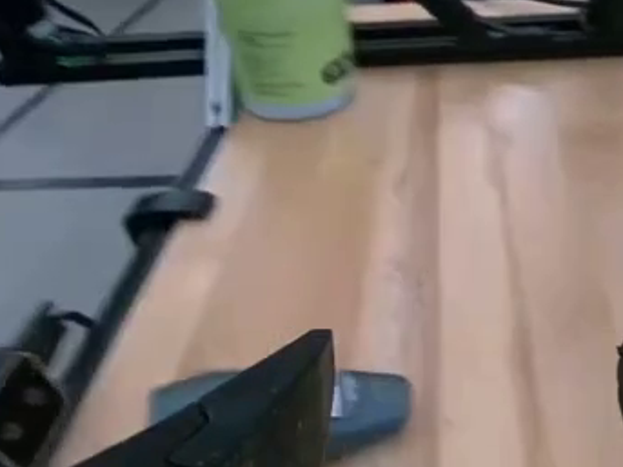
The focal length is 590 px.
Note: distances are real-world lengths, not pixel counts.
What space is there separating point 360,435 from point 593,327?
0.139 meters

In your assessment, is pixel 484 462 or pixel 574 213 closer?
pixel 484 462

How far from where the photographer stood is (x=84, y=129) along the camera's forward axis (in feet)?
7.969

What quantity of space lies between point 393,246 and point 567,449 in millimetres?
166

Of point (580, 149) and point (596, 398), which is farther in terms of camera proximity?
point (580, 149)

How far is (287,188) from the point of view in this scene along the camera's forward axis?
440 millimetres

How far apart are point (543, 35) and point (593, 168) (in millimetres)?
197

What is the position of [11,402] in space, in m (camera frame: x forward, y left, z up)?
(0.272, 0.125, -0.072)

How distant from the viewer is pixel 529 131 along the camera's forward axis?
1.469 ft

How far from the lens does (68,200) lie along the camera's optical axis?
6.649 feet

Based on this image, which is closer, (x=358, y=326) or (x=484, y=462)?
(x=484, y=462)

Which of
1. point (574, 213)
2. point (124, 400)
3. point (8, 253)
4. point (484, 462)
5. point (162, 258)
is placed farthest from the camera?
point (8, 253)

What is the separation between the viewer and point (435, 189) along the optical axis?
0.408 metres

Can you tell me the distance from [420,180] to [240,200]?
130 millimetres

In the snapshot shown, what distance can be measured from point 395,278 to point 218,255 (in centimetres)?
11.8

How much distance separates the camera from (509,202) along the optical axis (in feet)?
1.259

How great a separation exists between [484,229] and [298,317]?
0.428 feet

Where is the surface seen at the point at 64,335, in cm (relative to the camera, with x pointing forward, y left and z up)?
(32.4, 12.4, -5.2)

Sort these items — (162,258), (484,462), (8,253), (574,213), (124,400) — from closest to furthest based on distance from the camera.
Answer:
(484,462), (124,400), (574,213), (162,258), (8,253)

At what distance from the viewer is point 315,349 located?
9.5 cm

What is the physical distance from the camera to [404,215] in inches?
15.45

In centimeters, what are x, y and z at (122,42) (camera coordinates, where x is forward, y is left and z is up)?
(65.7, 19.1, 19.7)

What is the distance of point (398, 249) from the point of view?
36.5 cm
